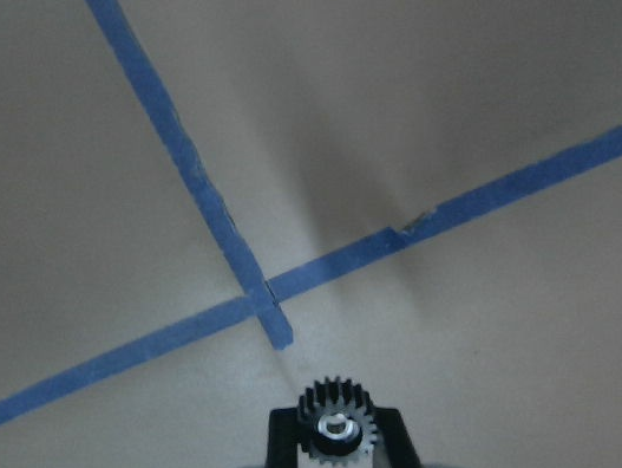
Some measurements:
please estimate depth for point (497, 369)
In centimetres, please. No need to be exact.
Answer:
21 cm.
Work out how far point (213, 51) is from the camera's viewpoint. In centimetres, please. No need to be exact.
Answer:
18 cm.
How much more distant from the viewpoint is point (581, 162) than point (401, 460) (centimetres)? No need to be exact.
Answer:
6 cm.
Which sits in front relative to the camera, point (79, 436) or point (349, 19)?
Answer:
Point (349, 19).
